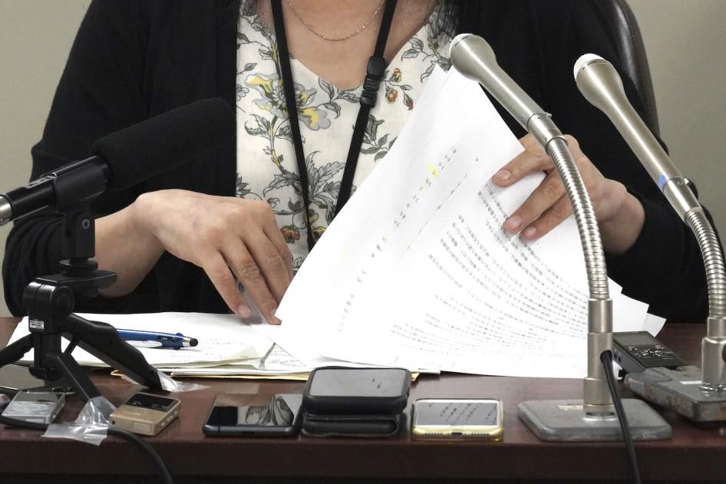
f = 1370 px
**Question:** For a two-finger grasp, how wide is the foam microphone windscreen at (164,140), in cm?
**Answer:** 4.4

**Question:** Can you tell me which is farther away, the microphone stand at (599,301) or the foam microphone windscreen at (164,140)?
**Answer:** foam microphone windscreen

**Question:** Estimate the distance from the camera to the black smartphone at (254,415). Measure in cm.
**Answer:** 100.8

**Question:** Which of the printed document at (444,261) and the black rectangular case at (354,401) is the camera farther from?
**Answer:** printed document

